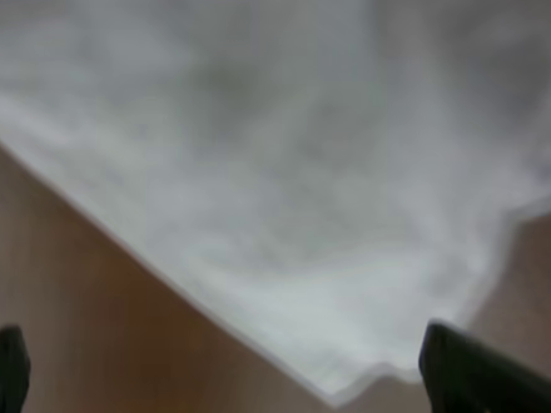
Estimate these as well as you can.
closer: the surface at (48, 409) or the surface at (246, 26) = The surface at (246, 26)
the surface at (269, 73) distance from viewpoint = 12.3cm
the surface at (21, 165)-the surface at (539, 252) closer to camera = The surface at (21, 165)
range to the surface at (519, 270) = 18.0cm
distance camera to the surface at (496, 39) = 12.9cm
true distance the surface at (269, 73) to the surface at (246, 26) = 1.5cm
3D distance between the surface at (519, 270) and the surface at (539, 252) = 1.1cm
straight-line distance the surface at (48, 409) to the surface at (21, 165) = 13.2cm
